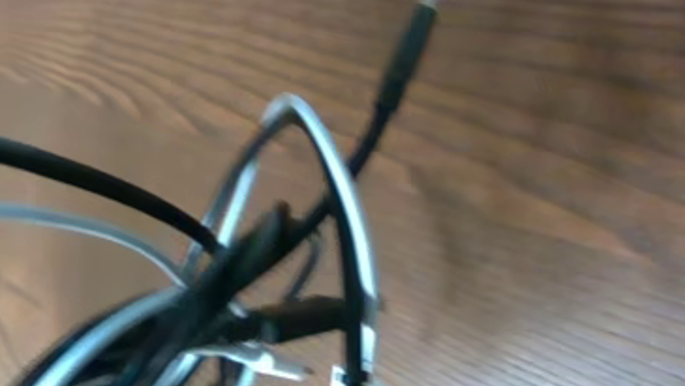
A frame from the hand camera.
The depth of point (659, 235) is 21 cm.
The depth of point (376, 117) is 29 cm.
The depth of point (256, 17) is 37 cm.
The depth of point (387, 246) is 28 cm.
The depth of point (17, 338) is 53 cm.
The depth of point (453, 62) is 28 cm.
